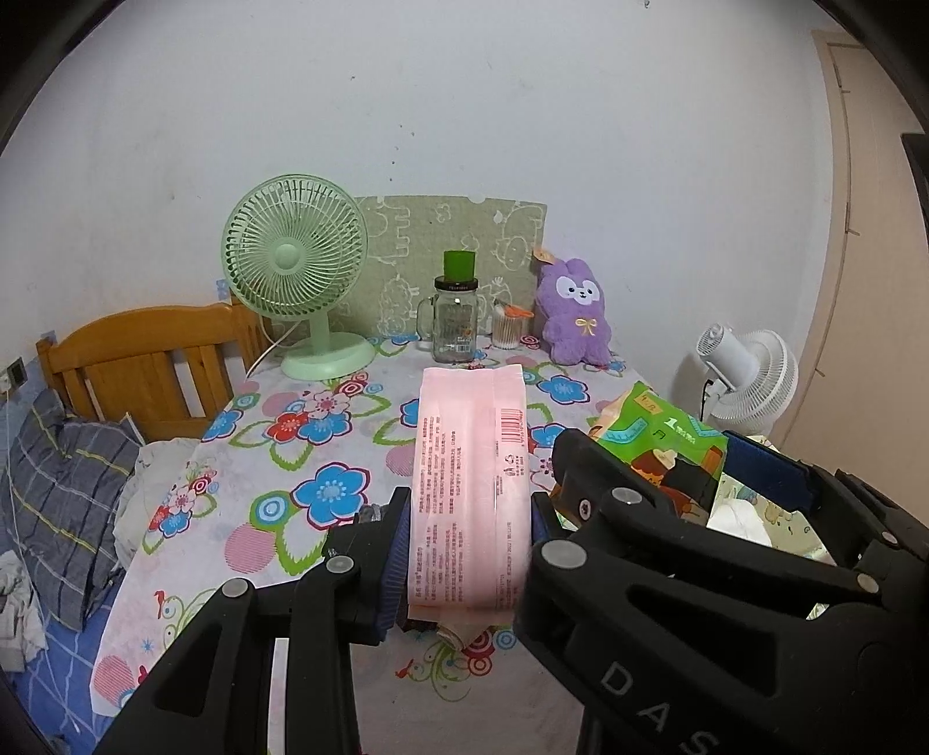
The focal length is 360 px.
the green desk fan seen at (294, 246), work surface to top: 11.8 inches
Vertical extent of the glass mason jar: 5.0 inches
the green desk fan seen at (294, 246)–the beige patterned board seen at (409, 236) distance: 10.9 inches
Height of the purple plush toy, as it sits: 6.0 inches
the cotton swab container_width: 2.6 inches
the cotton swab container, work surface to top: 3.1 inches
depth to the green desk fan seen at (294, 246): 15.2 inches
